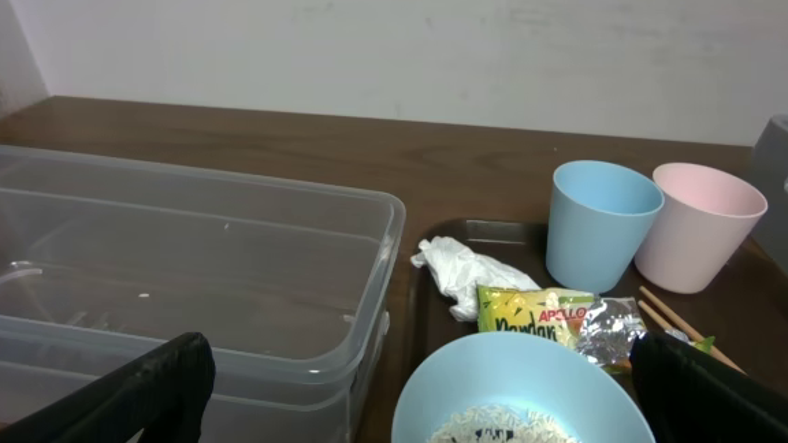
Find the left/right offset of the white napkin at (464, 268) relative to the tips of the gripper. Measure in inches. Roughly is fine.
1 right
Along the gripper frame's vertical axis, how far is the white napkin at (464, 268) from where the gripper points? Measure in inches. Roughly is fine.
4 down
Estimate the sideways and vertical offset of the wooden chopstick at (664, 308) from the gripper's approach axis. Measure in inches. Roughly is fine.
7 right, 6 down
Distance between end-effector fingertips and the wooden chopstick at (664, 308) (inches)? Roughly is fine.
12
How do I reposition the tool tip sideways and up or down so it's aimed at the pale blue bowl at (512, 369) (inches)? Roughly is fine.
2 right, 5 down
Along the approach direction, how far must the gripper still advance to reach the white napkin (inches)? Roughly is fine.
8
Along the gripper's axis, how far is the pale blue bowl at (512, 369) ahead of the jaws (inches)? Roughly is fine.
4
